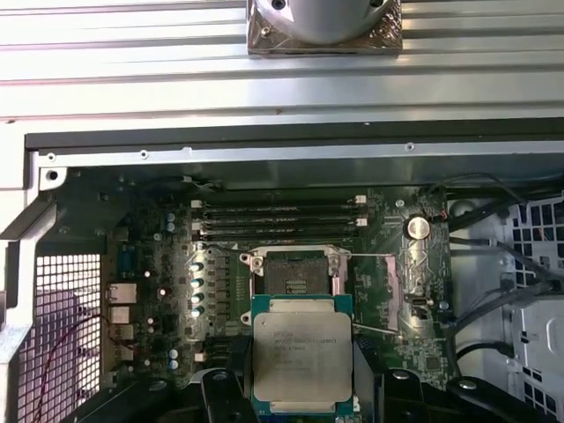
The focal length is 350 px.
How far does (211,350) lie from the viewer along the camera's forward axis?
0.312 meters

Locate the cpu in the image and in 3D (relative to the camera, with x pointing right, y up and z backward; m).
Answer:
(300, 356), at (0.009, -0.061, -0.151)

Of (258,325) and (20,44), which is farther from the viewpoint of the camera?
(20,44)

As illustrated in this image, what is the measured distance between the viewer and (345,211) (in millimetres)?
324

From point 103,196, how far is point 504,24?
1.352ft

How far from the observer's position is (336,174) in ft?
0.903

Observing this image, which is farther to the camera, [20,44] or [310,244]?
[20,44]

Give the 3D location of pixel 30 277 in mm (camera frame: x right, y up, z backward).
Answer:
(-141, -35, -195)

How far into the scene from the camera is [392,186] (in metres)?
0.330

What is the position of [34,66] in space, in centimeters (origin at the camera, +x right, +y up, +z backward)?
(-25.6, 15.5, -36.1)

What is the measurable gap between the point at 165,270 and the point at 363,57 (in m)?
0.288

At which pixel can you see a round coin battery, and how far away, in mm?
[418, 227], 319 mm

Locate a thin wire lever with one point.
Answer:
(371, 255)

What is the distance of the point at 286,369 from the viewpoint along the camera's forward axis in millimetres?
152

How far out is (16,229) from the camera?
18.9 cm

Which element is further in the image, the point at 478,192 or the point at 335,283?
the point at 478,192

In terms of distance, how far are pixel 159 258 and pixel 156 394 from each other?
0.239 metres

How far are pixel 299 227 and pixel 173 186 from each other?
11.9 cm

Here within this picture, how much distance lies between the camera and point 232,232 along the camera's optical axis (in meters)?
0.327

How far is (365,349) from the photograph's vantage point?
0.138 metres
